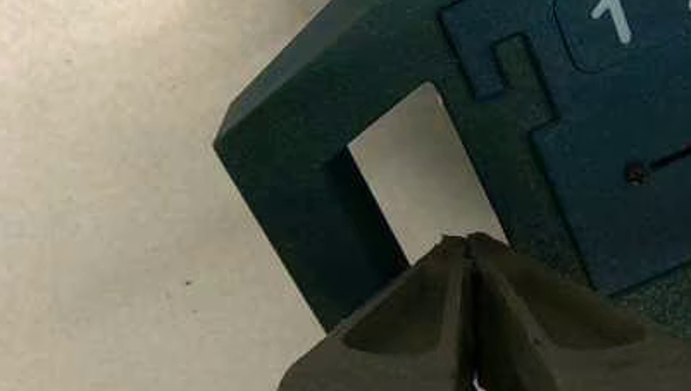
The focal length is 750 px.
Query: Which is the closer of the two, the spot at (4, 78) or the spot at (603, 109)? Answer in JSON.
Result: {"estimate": "spot at (603, 109)"}
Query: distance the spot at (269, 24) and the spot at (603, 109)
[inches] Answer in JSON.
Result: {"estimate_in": 4.3}
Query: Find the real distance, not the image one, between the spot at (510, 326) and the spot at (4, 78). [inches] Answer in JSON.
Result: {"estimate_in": 6.5}
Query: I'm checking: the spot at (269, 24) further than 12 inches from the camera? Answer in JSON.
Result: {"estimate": false}
